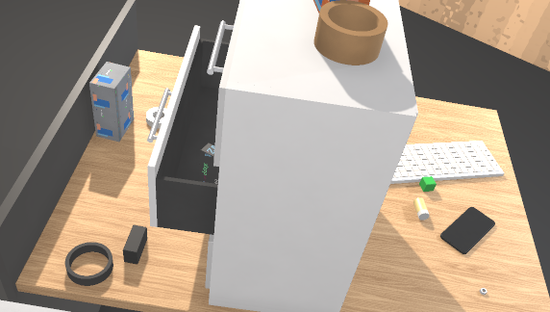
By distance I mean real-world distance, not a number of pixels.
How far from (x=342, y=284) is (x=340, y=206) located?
21.1cm

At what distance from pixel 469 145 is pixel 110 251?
0.991 meters

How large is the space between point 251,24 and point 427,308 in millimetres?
691

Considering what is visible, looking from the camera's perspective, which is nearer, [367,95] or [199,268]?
[367,95]

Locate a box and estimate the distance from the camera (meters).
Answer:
(112,101), 1.317 meters

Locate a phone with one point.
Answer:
(467, 230)

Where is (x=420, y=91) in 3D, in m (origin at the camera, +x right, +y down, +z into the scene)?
(0.733, -0.320, 2.839)

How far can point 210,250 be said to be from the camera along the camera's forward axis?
1017mm

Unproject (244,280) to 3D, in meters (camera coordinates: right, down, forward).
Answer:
(-0.056, 0.232, 1.030)

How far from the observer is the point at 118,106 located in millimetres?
1341

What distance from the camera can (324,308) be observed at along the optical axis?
1.074m

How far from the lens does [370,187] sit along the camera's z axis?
0.843 m

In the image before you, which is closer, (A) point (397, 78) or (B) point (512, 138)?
(A) point (397, 78)

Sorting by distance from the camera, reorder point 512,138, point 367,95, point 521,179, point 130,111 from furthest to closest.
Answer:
point 512,138 → point 521,179 → point 130,111 → point 367,95

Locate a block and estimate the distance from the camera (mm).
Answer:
[135, 245], 1126 mm

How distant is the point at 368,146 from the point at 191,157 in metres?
0.447

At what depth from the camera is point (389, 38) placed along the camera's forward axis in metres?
0.890

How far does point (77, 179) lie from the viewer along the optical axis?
1292 mm

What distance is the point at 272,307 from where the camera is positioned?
1.085m

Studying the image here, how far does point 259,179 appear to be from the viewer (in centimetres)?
84.9
